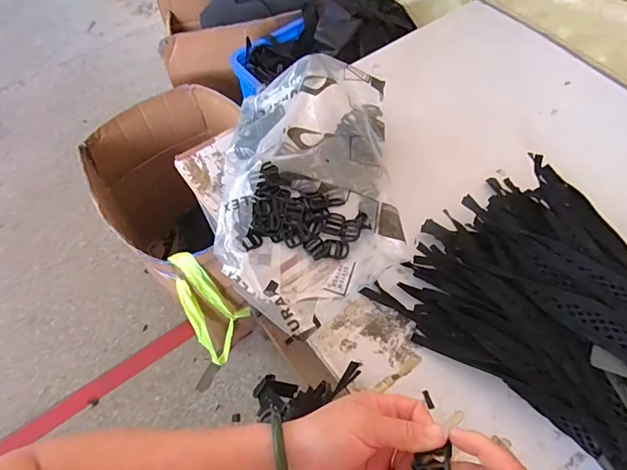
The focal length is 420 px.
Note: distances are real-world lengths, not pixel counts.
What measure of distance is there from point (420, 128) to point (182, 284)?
564mm

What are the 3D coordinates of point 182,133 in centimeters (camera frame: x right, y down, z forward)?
(-38.9, -30.3, 123.4)

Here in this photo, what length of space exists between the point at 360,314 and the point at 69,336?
1137 mm

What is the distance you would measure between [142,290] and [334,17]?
3.261ft

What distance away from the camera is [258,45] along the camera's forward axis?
99.3cm

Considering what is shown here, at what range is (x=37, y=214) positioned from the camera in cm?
152.1

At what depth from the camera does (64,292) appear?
135.3cm

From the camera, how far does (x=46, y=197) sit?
1.557 m

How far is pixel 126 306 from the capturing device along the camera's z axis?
52.11 inches

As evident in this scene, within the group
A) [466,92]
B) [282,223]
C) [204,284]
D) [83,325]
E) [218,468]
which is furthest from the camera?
[83,325]

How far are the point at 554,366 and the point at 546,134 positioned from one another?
0.364 metres

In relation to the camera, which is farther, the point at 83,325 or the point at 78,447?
the point at 83,325

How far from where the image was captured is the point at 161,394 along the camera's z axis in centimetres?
117.5

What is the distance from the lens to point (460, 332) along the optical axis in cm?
46.5

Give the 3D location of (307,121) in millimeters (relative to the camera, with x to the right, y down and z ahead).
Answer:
(-9, -170, 623)

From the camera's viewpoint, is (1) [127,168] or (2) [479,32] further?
(1) [127,168]

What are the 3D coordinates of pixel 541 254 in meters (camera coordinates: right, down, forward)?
(0.254, 0.022, 0.463)

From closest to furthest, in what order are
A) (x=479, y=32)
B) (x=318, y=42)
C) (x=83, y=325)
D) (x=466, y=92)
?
(x=466, y=92) < (x=479, y=32) < (x=318, y=42) < (x=83, y=325)

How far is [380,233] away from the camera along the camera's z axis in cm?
49.0

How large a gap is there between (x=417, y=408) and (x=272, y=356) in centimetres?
93.1

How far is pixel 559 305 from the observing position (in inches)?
16.88

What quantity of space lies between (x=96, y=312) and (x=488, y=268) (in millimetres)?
1243

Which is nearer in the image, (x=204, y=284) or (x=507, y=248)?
(x=507, y=248)
